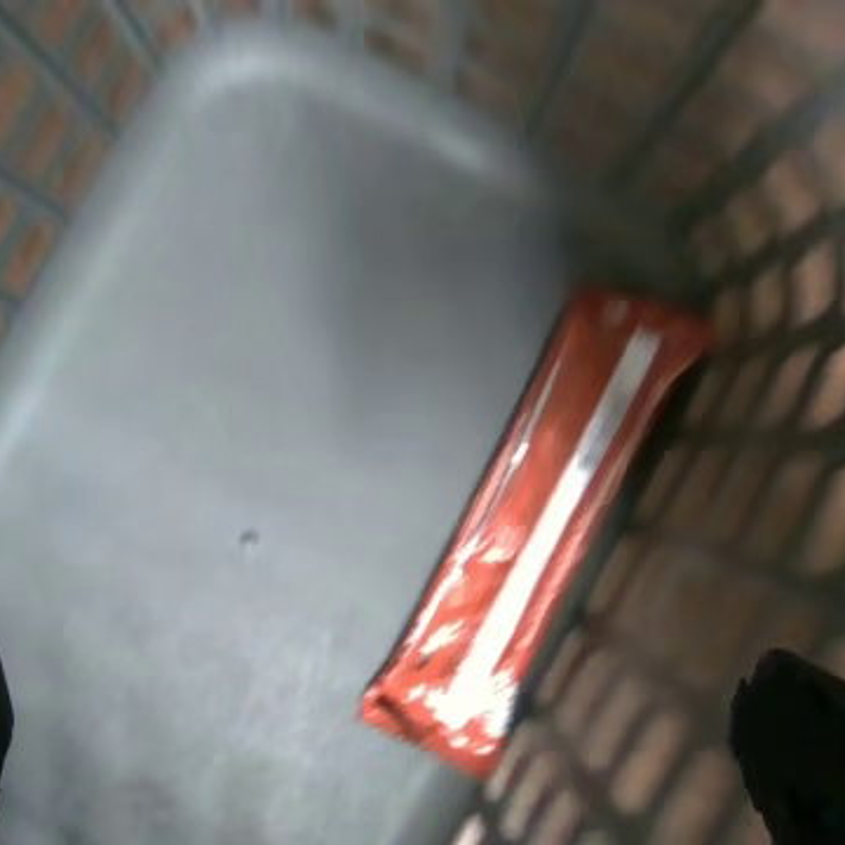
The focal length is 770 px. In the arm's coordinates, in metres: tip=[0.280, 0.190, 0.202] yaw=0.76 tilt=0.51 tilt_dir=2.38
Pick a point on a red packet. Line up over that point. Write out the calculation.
Red packet: at (555, 529)
Spot straight below the gripper: (378, 541)
Gap right in the picture: about 0.061 m
Gap up in the picture: about 0.007 m
Picture right, in the arm's axes = (cos(yaw), sin(yaw)) = (cos(0.76), sin(0.76)) = (0.725, 0.689)
Picture up, in the arm's axes = (-sin(yaw), cos(yaw)) = (-0.689, 0.725)
Move = gap right * picture right + gap up * picture up = 0.061 * (0.725, 0.689) + 0.007 * (-0.689, 0.725) = (0.039, 0.047) m
New position = tip + move = (0.280, 0.190) + (0.039, 0.047) = (0.319, 0.237) m
Distance to move = sqrt(0.039^2 + 0.047^2) = 0.061 m
Lined up to begin with (within 0.02 m)? 0.061 >= 0.02, so no
